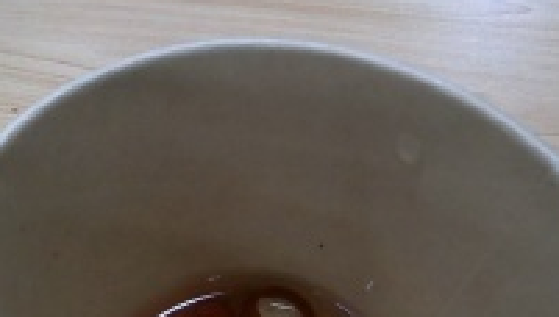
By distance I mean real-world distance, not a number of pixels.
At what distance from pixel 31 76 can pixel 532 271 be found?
0.574 feet

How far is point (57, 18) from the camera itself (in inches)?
8.99

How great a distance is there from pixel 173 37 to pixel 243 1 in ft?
0.122

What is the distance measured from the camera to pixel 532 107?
0.705 feet

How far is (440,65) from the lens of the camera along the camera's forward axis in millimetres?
227

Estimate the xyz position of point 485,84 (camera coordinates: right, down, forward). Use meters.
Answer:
(0.071, -0.026, 0.222)

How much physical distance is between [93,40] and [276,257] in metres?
0.136

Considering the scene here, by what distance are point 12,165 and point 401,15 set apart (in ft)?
0.657

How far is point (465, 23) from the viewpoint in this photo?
0.813 feet

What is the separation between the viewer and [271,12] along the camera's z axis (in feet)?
0.797

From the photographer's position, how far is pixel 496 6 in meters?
0.258

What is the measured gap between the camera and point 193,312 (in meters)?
0.123

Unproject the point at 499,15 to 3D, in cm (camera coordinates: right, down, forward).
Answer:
(8.6, -5.7, 25.4)

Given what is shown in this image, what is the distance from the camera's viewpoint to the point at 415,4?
0.255m

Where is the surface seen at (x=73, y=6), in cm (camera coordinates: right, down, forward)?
(-8.3, -6.1, 23.5)

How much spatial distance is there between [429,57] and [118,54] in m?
0.114

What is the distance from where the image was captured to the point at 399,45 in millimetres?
234

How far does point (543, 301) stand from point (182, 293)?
0.069 meters
